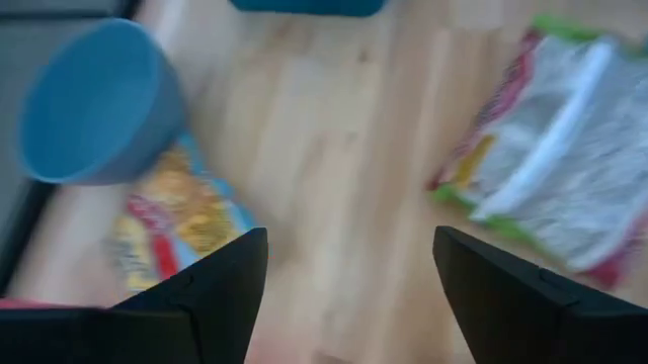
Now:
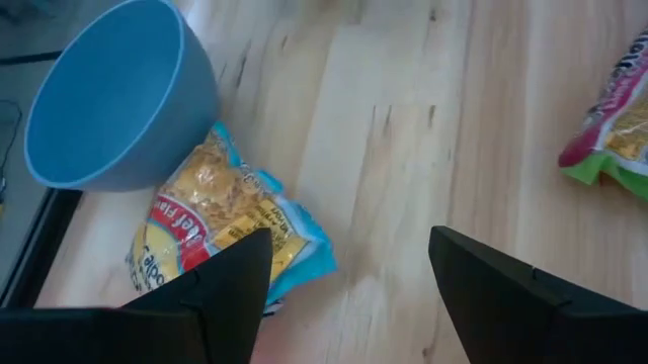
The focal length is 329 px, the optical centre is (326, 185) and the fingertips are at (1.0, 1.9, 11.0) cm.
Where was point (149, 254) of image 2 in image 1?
[122, 238]
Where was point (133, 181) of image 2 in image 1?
[110, 178]
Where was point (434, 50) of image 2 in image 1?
[362, 87]
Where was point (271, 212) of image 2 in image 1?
[222, 212]
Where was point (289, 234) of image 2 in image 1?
[233, 229]
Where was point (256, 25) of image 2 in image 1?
[221, 43]
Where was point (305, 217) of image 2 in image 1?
[247, 216]
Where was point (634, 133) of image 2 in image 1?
[467, 173]
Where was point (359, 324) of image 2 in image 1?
[281, 295]
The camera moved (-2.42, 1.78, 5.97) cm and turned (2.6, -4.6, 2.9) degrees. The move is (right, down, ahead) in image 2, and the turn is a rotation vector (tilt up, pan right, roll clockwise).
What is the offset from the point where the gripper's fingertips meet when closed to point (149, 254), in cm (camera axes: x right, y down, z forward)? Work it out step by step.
Match in image 1: (122, 238)
Lens distortion: small
Without the rotation = (122, 238) rotated by (-2.6, 4.6, -2.9) degrees = (158, 260)
Parallax in x = 158 - 149 = 9 px, too small to triangulate
Depth by eye ~ 17.5 cm
Right of the camera = (x - centre x) * depth / focal length = (149 - 326) * 17.5 / 329 = -9.4 cm
Down from the camera = (y - centre y) * depth / focal length = (254 - 185) * 17.5 / 329 = 3.7 cm
From the fingertips = (right, down, depth) - fingertips = (-9.4, 3.7, 17.5) - (1.0, 1.9, 11.0) = (-10.4, 1.8, 6.5) cm
If I closed now, would that point be between the fingertips? no
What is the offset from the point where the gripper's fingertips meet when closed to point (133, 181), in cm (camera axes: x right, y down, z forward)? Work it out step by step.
Match in image 1: (110, 178)
Lens distortion: small
Without the rotation = (110, 178) rotated by (-2.6, 4.6, -2.9) degrees = (146, 203)
Parallax in y = 203 - 181 = 22 px
Pixels from centre = 203 - 185 = 18 px
Depth = (focal length * move down - pixels from centre * move ahead) / parallax = (329 * 1.78 - 18 * 5.97) / 22 = (585.62 - 107.46) / 22 = 478.16 / 22 = 21.7 cm
Right of the camera = (x - centre x) * depth / focal length = (133 - 326) * 21.7 / 329 = -12.7 cm
Down from the camera = (y - centre y) * depth / focal length = (181 - 185) * 21.7 / 329 = -0.3 cm
From the fingertips = (right, down, depth) - fingertips = (-12.7, -0.3, 21.7) - (1.0, 1.9, 11.0) = (-13.7, -2.2, 10.7) cm
If I closed now, would that point be between the fingertips? no
